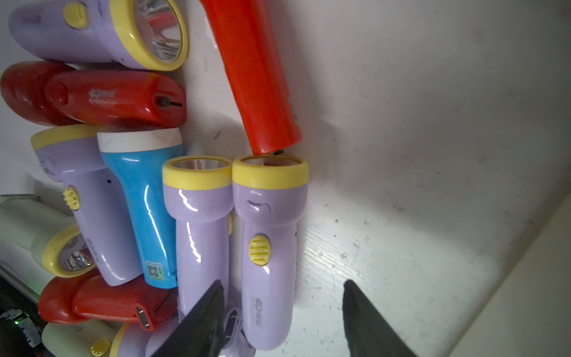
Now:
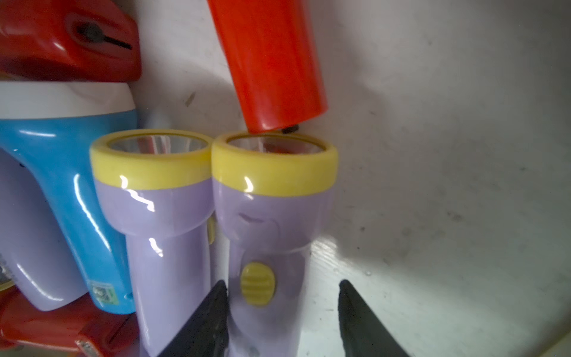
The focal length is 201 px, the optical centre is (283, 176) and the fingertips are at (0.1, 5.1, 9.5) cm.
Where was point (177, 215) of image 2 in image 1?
[210, 207]
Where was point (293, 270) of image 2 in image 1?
[282, 240]
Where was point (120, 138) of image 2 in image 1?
[177, 161]
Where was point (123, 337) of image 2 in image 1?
[165, 308]
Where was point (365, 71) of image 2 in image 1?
[328, 114]
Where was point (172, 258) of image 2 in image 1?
[205, 238]
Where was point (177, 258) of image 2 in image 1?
[209, 238]
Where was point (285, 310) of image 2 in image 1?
[278, 268]
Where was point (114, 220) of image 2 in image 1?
[172, 210]
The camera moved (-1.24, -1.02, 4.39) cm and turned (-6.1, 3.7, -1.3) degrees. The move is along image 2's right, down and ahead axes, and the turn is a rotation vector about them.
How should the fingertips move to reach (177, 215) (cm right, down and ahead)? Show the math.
In image 1: (210, 207)
Lens distortion: small
Without the rotation = (210, 207) rotated by (6.1, -3.7, 1.3) degrees = (195, 184)
Shift in y = 184 - 215 = -31 px
Pixels from centre = 184 - 176 = 8 px
Depth = (focal length · move down - pixels from centre · move ahead) / shift = (201 · (-1.02) - 8 · 4.39) / (-31) = (-205.02 - 35.12) / (-31) = -240.14 / (-31) = 7.7 cm
Right of the camera = (x - centre x) · depth / focal length = (177 - 283) · 7.7 / 201 = -4.1 cm
Down from the camera = (y - centre y) · depth / focal length = (215 - 176) · 7.7 / 201 = 1.5 cm
From the fingertips = (right, down, depth) - fingertips = (-4.1, 1.5, 7.7) - (0.1, 5.1, 9.5) = (-4.2, -3.6, -1.8) cm
Between the fingers? no
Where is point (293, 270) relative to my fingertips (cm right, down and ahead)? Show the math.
In image 1: (282, 240)
Lens distortion: small
Without the rotation = (282, 240) rotated by (6.1, -3.7, 1.3) degrees = (268, 217)
Shift in y = 217 - 270 = -53 px
Pixels from centre = 217 - 176 = 41 px
Depth = (focal length · move down - pixels from centre · move ahead) / shift = (201 · (-1.02) - 41 · 4.39) / (-53) = (-205.02 - 179.99) / (-53) = -385.01 / (-53) = 7.3 cm
Right of the camera ≈ 0.3 cm
Down from the camera ≈ 3.2 cm
From the fingertips = (right, down, depth) - fingertips = (0.3, 3.2, 7.3) - (0.1, 5.1, 9.5) = (0.2, -1.9, -2.2) cm
Between the fingers? no
